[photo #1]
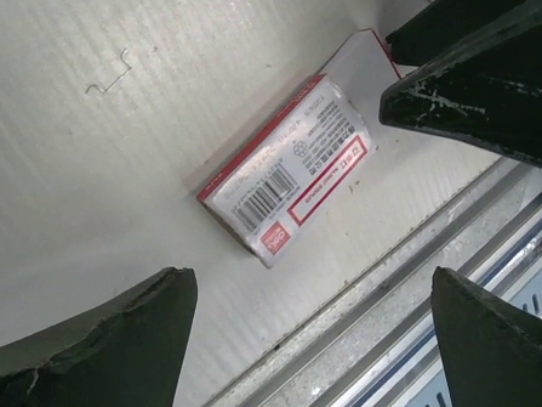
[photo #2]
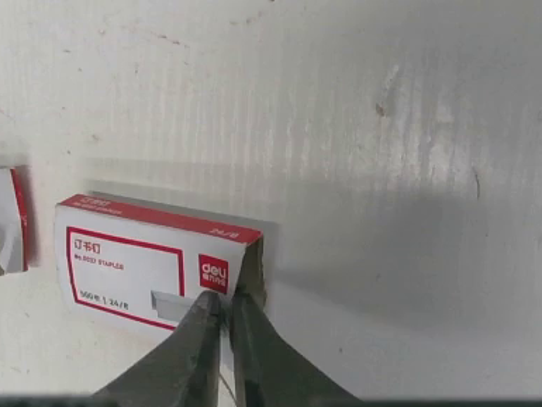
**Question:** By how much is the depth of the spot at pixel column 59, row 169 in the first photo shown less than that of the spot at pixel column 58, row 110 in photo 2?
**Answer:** 2.7 cm

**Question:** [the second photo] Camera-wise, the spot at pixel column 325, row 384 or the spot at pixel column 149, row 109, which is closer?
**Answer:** the spot at pixel column 325, row 384

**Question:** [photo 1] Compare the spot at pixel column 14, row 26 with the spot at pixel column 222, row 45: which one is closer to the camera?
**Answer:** the spot at pixel column 14, row 26

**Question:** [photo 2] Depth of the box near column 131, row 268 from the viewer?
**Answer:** approximately 15.9 cm

